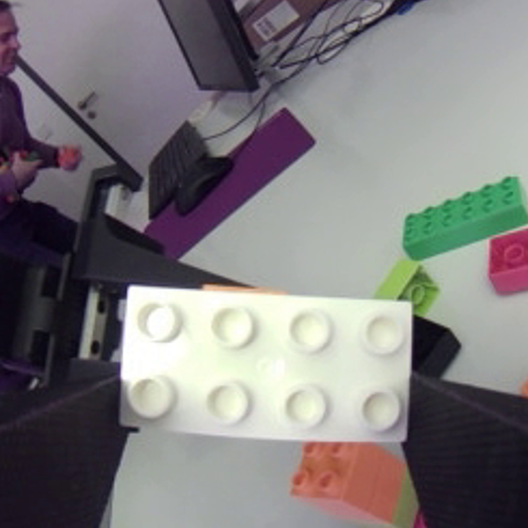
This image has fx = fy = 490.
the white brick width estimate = 35 millimetres
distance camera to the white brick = 113 millimetres
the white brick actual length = 70 millimetres
